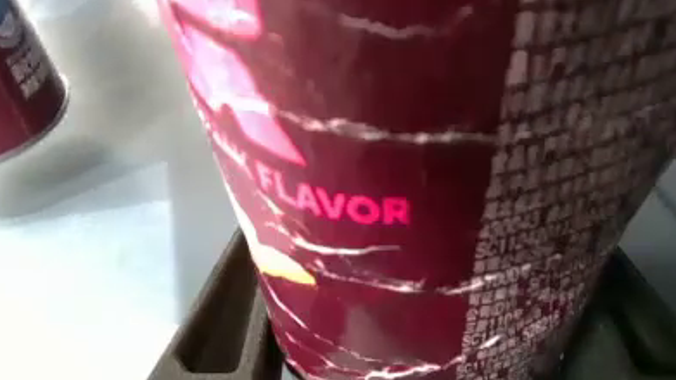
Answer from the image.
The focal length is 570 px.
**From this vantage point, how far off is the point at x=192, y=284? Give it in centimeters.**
18.9 cm.

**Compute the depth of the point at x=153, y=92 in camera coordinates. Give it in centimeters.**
26.0 cm.

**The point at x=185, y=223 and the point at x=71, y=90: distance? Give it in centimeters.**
11.0 cm.

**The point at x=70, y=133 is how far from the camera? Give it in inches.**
9.9 in.

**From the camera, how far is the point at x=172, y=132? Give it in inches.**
9.4 in.

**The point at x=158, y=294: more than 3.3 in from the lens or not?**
Yes.

